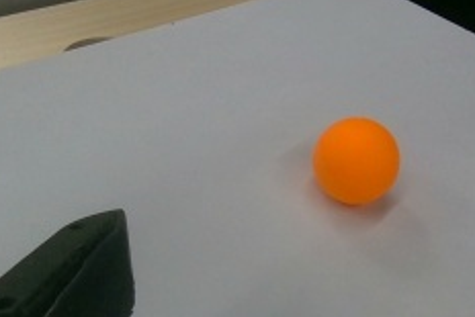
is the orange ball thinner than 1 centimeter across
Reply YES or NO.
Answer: NO
